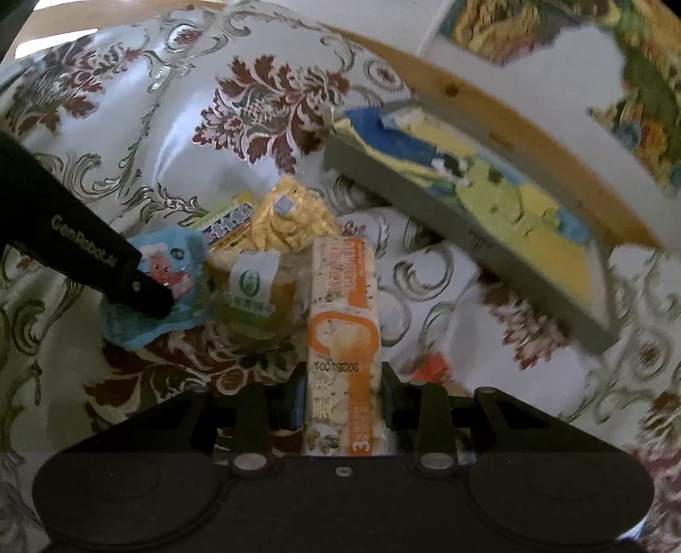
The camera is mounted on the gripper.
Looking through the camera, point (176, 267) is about 6.7in away.
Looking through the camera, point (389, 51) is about 16.1in away.
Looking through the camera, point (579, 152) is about 15.7in away.
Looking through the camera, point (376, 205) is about 12.2in away.
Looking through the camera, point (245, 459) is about 2.2in away.
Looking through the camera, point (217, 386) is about 7.1in away.
